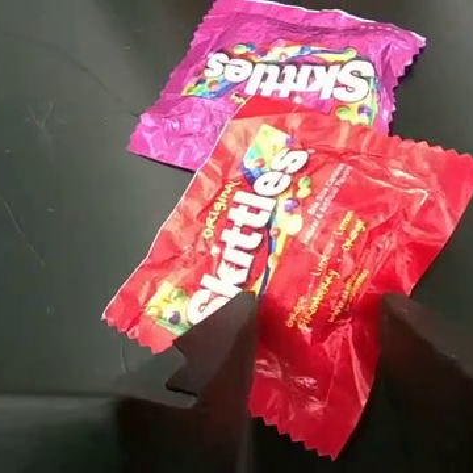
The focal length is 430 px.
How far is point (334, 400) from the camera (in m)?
0.097
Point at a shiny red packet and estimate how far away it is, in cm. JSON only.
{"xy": [313, 218], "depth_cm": 10.6}
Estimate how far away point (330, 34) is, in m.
0.134
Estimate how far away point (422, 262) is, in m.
0.103
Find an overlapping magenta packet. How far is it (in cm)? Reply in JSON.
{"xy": [325, 59], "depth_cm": 12.8}
